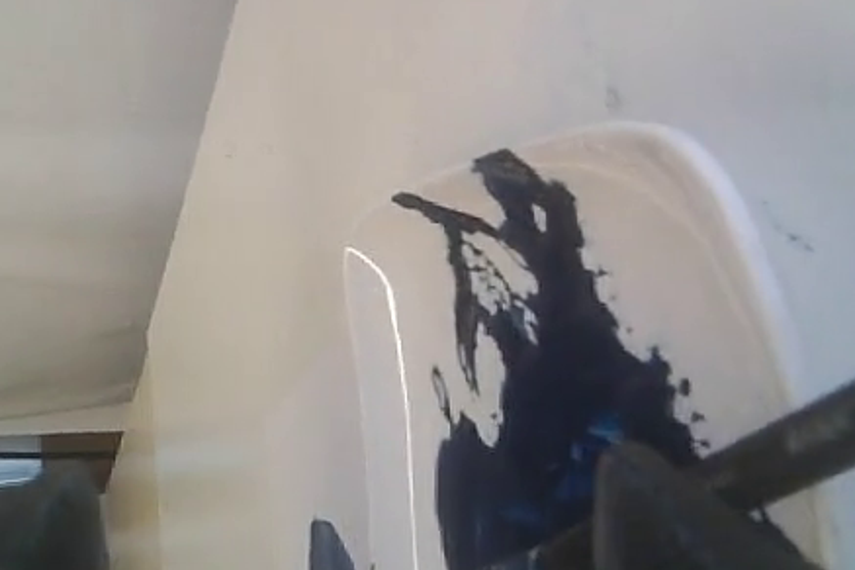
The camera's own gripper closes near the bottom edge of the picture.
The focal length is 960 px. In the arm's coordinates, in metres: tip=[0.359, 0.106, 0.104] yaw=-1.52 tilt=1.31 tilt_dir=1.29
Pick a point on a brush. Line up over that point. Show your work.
Brush: at (838, 420)
Going straight down, the gripper lands at: (827, 504)
Error right in the picture ≈ 0.005 m
Error up in the picture ≈ 0.013 m
Picture right, in the arm's axes = (cos(yaw), sin(yaw)) = (cos(-1.52), sin(-1.52)) = (0.051, -0.999)
Picture up, in the arm's axes = (-sin(yaw), cos(yaw)) = (0.999, 0.051)
Move = error right × picture right + error up × picture up = 0.005 × (0.051, -0.999) + 0.013 × (0.999, 0.051) = (0.013, -0.004) m
Goal = tip + move = (0.359, 0.106) + (0.013, -0.004) = (0.372, 0.102) m
Distance to move = √(0.013² + (-0.004)²) = 0.014 m
Lined up to begin with (within 0.02 m)? 0.014 < 0.02, so yes
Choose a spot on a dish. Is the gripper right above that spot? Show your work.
Dish: at (722, 236)
Going straight down, the gripper lands at: (827, 504)
Error right in the picture ≈ -0.052 m
Error up in the picture ≈ 0.039 m
Picture right, in the arm's axes = (cos(yaw), sin(yaw)) = (cos(-1.52), sin(-1.52)) = (0.051, -0.999)
Picture up, in the arm's axes = (-sin(yaw), cos(yaw)) = (0.999, 0.051)
Move = error right × picture right + error up × picture up = -0.052 × (0.051, -0.999) + 0.039 × (0.999, 0.051) = (0.036, 0.054) m
Goal = tip + move = (0.359, 0.106) + (0.036, 0.054) = (0.395, 0.160) m
Distance to move = √(0.036² + 0.054²) = 0.065 m
Lined up (within 0.02 m)? 0.065 ≥ 0.02, so no
